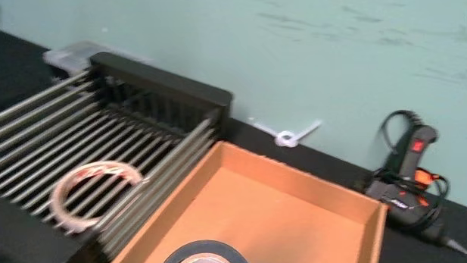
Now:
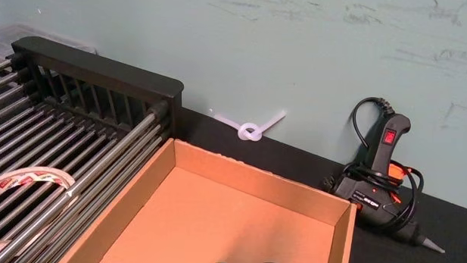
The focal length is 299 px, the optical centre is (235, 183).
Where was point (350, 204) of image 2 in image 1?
[381, 204]
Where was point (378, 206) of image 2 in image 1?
[406, 208]
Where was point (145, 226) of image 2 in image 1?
[197, 216]
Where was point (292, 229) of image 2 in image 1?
[325, 225]
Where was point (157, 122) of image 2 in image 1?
[211, 126]
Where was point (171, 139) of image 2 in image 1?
[220, 142]
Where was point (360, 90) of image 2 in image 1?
[390, 103]
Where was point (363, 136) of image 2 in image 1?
[393, 144]
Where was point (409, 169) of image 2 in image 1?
[436, 176]
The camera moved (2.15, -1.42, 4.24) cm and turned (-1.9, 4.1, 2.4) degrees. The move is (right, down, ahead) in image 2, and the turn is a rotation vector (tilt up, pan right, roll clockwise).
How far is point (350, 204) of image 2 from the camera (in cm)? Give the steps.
In image 1: (381, 204)
Lens distortion: small
Without the rotation = (381, 204) rotated by (1.9, -4.1, -2.4) degrees = (356, 188)
Shift in y = 188 - 204 = -16 px
Pixels from centre = 188 - 183 = 5 px
Depth = (focal length * move down - pixels from centre * move ahead) / shift = (299 * (-1.42) - 5 * 4.24) / (-16) = (-424.58 - 21.2) / (-16) = -445.78 / (-16) = 27.9 cm
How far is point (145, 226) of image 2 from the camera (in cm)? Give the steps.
In image 1: (197, 216)
Lens distortion: small
Without the rotation = (197, 216) rotated by (1.9, -4.1, -2.4) degrees = (176, 208)
Shift in x = 176 - 145 = 31 px
Pixels from centre = 176 - 235 = -59 px
Depth = (focal length * move right - pixels from centre * move ahead) / shift = (299 * 2.15 - (-59) * 4.24) / 31 = (642.85 - (-250.16)) / 31 = 893.01 / 31 = 28.8 cm
